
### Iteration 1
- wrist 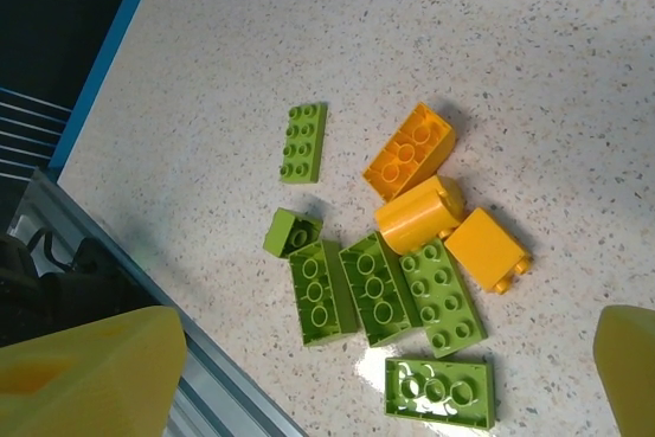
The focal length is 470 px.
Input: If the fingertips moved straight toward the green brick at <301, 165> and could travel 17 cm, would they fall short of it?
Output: yep
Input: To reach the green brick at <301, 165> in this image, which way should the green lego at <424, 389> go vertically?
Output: up

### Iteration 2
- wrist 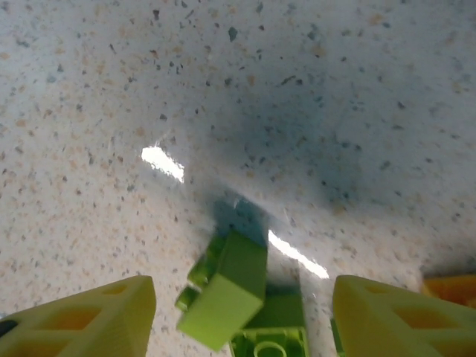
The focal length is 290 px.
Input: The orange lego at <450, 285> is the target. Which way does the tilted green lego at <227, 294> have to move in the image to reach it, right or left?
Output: right
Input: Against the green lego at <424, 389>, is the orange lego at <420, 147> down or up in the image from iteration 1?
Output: up
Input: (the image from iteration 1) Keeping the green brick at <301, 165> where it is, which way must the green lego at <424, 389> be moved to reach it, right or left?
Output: left
